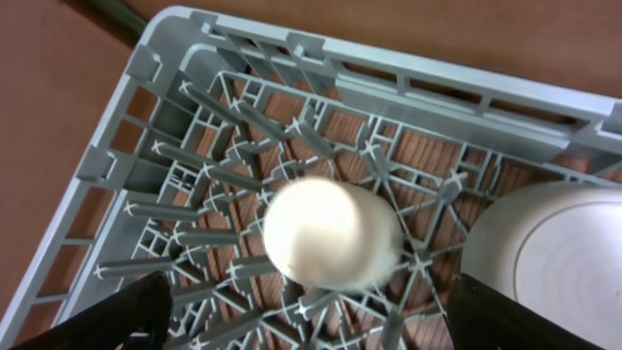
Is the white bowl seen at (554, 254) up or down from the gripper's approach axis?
In the gripper's frame, pointing straight at the white bowl seen at (554, 254) requires the gripper to move down.

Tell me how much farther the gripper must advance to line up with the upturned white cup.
Measured along the approach axis, the fingertips are short of the upturned white cup by 63 mm.

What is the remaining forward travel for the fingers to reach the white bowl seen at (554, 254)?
The fingertips would come level with the white bowl after a forward move of 48 mm.

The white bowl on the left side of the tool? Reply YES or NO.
NO

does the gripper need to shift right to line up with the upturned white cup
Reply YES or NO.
YES

